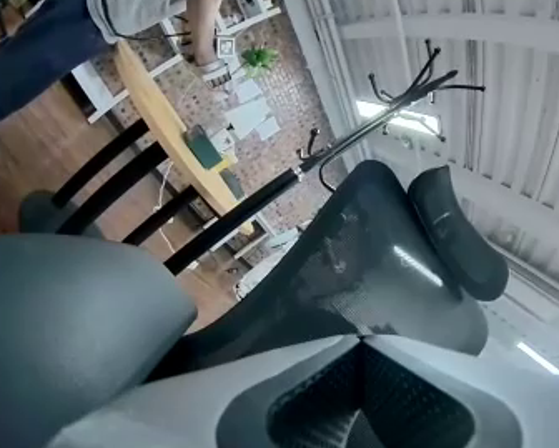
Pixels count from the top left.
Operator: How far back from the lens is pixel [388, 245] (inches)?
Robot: Somewhere near 16.1 in.
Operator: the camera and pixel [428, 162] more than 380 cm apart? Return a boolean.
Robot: false
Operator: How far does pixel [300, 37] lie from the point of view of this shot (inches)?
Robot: Close to 99.4 in.
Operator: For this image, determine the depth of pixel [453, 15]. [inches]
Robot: That's 46.5 in.
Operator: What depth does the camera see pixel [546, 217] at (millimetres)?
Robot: The depth is 1446 mm.
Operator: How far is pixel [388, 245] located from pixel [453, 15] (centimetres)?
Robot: roughly 202.0 cm
